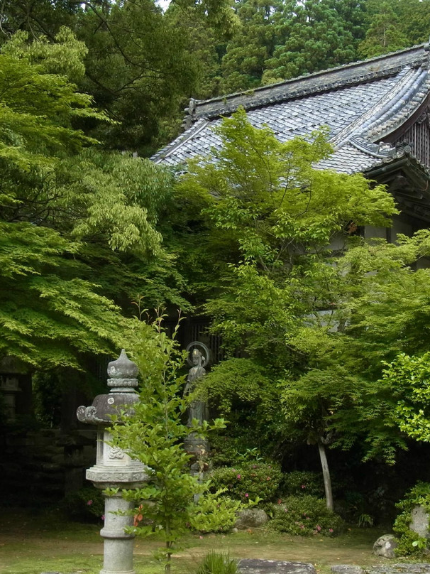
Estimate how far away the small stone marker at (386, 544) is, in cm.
914.8
